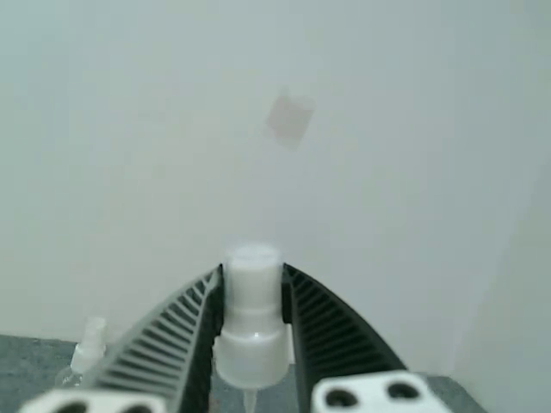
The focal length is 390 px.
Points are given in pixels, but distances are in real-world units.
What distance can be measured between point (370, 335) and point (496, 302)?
29.11 inches

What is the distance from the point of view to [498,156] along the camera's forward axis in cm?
62.3

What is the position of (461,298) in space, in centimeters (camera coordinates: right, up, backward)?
(34.0, -15.9, -71.1)

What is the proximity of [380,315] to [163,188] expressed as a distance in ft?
1.419

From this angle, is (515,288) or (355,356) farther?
(515,288)

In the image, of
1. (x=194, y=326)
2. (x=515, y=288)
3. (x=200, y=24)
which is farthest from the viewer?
(x=515, y=288)

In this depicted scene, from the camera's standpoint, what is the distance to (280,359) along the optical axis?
133 millimetres

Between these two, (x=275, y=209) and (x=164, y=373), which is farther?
(x=275, y=209)

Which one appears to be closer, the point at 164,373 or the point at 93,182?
the point at 164,373

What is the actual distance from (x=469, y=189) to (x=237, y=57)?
16.57 inches

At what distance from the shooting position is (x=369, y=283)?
663mm

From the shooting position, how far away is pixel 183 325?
9.5cm

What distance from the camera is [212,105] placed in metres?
0.510

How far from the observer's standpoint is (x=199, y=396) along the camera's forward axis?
8.5cm

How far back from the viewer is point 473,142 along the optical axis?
605 mm

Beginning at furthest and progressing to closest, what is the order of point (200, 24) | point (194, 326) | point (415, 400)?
point (200, 24) > point (194, 326) > point (415, 400)

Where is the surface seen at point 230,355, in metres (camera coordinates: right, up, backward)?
(-0.015, -0.048, -0.129)

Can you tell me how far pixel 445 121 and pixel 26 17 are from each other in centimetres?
56.2

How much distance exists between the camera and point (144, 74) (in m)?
0.480

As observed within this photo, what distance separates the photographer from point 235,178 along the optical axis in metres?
0.559

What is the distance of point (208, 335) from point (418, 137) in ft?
1.823

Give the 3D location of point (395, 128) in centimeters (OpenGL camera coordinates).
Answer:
(17.9, 12.1, -57.3)

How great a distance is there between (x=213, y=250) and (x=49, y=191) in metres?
0.233
